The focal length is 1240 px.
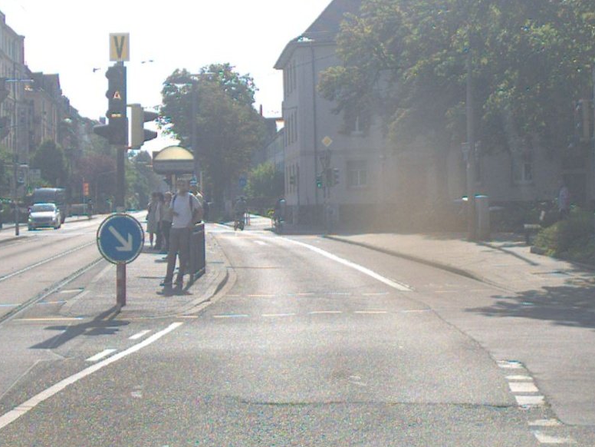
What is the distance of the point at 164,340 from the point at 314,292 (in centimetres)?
765

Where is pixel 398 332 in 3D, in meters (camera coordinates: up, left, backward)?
(-1.21, -1.17, -14.50)

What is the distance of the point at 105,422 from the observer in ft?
28.1

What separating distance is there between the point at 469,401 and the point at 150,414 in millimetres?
2504

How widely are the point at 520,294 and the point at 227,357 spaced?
9876mm

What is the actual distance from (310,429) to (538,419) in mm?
1708

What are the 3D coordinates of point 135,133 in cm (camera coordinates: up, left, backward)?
(123, 234, -1778)

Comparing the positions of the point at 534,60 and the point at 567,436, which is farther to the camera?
the point at 534,60

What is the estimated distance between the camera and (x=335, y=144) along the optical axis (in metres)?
72.9

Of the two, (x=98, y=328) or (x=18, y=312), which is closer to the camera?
(x=98, y=328)

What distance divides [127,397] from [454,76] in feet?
126

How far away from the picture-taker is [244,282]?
2382 cm

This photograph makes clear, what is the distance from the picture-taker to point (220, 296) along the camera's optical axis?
20258 mm

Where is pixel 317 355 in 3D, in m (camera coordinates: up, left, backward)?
(-1.24, -0.19, -12.26)

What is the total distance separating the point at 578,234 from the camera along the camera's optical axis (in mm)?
28211

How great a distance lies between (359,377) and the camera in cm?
1075

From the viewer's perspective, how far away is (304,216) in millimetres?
73450

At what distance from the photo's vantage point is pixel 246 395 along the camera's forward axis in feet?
32.6

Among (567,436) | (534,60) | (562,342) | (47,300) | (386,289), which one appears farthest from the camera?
(534,60)

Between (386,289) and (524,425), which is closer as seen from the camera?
(524,425)

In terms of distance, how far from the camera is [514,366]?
454 inches

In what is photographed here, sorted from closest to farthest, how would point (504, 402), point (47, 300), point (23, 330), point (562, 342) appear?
point (504, 402) < point (562, 342) < point (23, 330) < point (47, 300)

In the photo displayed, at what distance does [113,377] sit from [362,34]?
193 ft
